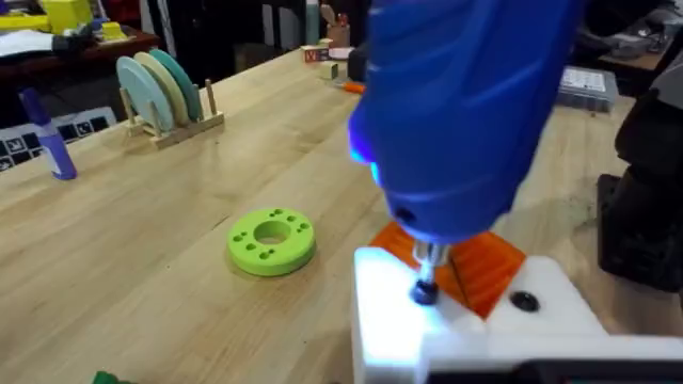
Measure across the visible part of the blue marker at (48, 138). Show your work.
True size: about 11.4 cm
Edge pixels: (24, 89), (68, 178)
Size in pixels = sqrt((68 - 24)^2 + (178 - 89)^2) = 99 px
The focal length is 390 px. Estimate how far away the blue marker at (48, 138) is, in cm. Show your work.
Depth = focal length * true size / size in pixels = 390 * 11.4 / 99 = 44.9 cm
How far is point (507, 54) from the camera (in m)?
0.095
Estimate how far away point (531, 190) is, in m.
0.511
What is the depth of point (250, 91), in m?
0.773
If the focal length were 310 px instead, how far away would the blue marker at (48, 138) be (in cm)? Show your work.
Depth = focal length * true size / size in pixels = 310 * 11.4 / 99 = 35.7 cm
